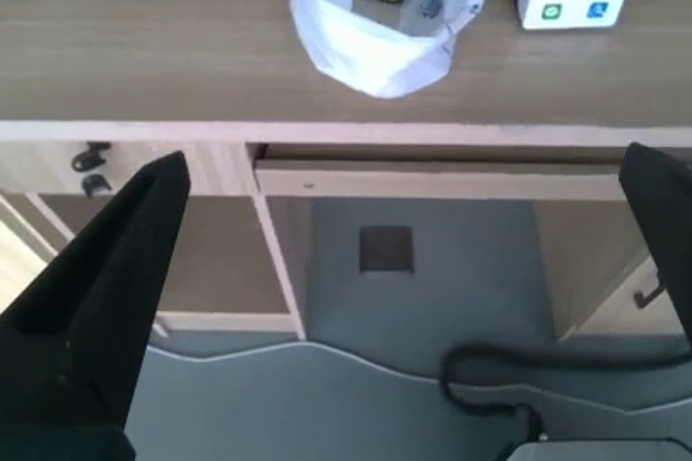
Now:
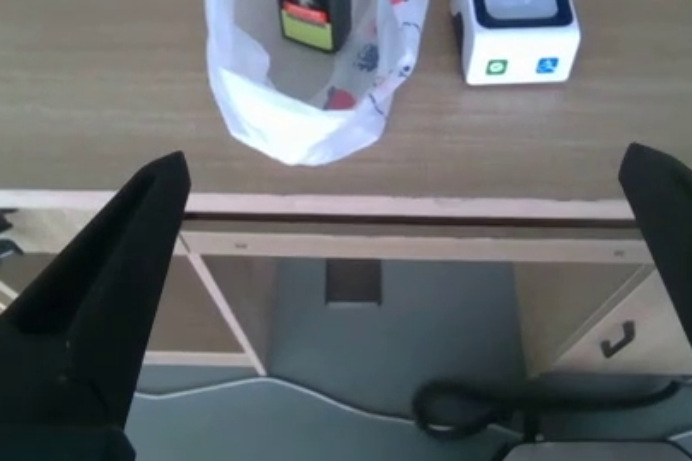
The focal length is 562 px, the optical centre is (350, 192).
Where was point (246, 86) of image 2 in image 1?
[338, 13]
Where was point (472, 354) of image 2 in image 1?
[502, 317]
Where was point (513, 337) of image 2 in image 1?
[541, 301]
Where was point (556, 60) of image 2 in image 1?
[605, 5]
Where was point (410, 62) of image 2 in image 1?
[479, 1]
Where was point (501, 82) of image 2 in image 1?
[555, 27]
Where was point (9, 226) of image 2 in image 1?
[103, 161]
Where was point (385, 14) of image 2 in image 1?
out of view
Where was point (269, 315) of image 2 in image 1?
[306, 280]
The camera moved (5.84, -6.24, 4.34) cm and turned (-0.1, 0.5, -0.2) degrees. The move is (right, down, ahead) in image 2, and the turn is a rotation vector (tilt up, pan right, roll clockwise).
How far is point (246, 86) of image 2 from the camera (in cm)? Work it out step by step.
Same point in image 1: (338, 13)
Lens distortion: small
With the camera's turn undone = (338, 13) rotated by (0.1, -0.5, 0.2) degrees = (334, 12)
Disparity in x = 334 − 246 = 88 px
Pixels from centre = 334 − 350 = -16 px
Depth = (focal length × move right − pixels from centre × move ahead) ÷ disparity = (562 × 5.84 − (-16) × 4.34) ÷ 88 = (3282.08 − (-69.44)) ÷ 88 = 3351.52 ÷ 88 = 38.1 cm
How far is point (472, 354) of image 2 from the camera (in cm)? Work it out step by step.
Same point in image 1: (502, 317)
Lens distortion: small
With the camera's turn undone = (502, 317) rotated by (0.1, -0.5, 0.2) degrees = (496, 316)
Disparity in y = 316 − 354 = -38 px
Pixels from centre = 316 − 192 = 124 px
Depth = (focal length × move down − pixels from centre × move ahead) ÷ disparity = (562 × (-6.24) − 124 × 4.34) ÷ (-38) = (-3506.88 − 538.16) ÷ (-38) = -4045.04 ÷ (-38) = 106.4 cm
